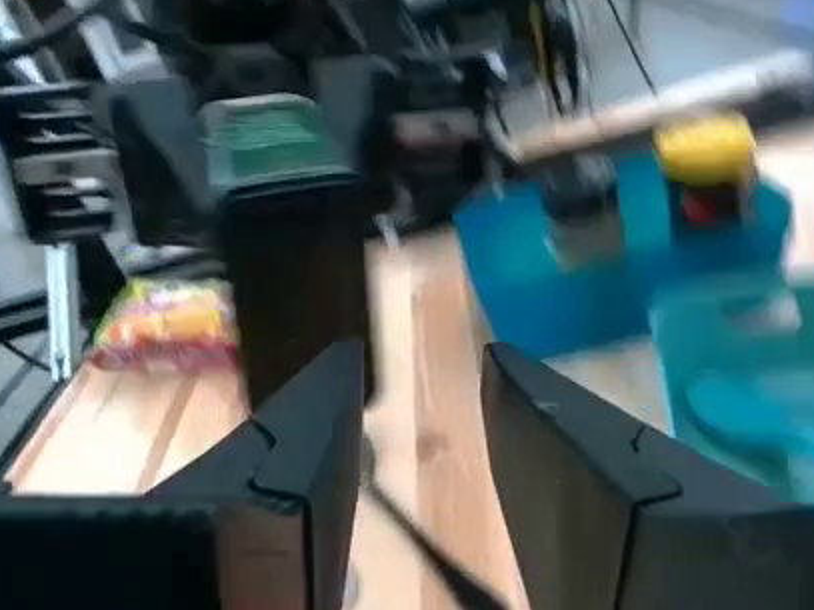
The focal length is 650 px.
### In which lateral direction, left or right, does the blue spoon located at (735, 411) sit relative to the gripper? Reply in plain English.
Horizontally, the blue spoon located at (735, 411) is offset from the gripper to the right.

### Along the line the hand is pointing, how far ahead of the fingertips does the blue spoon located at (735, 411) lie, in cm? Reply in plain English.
In the pointing direction, the distance still to close between the jaws and the blue spoon located at (735, 411) is 17.4 centimeters.

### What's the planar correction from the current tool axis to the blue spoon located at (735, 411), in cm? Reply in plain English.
To line the gripper up with the blue spoon located at (735, 411) in its own frame, it should move 17.0 centimeters to the right and 12.6 centimeters down.

